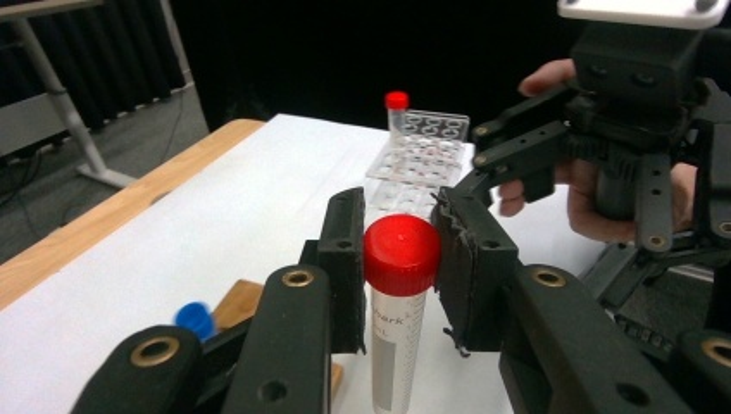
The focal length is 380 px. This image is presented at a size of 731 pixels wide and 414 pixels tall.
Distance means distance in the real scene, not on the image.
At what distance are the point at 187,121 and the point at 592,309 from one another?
7.828 ft

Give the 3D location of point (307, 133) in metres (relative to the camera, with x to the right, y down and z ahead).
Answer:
(-0.092, -0.118, 0.595)

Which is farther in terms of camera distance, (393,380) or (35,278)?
(35,278)

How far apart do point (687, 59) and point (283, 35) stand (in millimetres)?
1254

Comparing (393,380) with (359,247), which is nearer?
(359,247)

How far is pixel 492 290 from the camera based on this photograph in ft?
0.249

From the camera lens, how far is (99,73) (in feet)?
6.598

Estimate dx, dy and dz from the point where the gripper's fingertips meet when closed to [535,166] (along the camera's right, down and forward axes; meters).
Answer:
(0.081, -0.030, 0.086)

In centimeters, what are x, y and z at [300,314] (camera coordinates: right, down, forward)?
(-1.0, 1.7, 6.1)

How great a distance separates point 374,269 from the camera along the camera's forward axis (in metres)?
0.092

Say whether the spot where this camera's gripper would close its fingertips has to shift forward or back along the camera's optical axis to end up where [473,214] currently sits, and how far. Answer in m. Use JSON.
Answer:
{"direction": "back", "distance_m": 0.026}

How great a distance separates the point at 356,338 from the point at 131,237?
415mm

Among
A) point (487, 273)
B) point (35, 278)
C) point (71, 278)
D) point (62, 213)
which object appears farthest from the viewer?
point (62, 213)

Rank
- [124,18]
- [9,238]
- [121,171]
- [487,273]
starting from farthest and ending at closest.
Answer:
[124,18]
[121,171]
[9,238]
[487,273]

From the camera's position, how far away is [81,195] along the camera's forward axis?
5.179 feet

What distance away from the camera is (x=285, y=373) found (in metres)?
0.049

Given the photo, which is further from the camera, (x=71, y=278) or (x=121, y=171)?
(x=121, y=171)

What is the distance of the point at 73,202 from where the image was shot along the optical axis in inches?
60.47

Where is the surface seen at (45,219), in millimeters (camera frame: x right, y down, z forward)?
(-1251, 47, 1453)

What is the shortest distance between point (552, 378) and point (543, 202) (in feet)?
1.391

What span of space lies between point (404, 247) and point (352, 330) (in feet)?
0.081

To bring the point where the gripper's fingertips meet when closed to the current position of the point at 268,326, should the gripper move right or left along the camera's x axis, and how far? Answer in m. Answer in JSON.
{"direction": "left", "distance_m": 0.025}

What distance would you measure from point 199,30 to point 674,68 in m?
1.502

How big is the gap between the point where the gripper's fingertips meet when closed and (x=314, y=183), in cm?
38.0

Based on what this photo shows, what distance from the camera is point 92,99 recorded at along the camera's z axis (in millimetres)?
2003

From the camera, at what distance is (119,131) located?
2064 mm

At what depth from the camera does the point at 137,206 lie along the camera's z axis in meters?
0.490
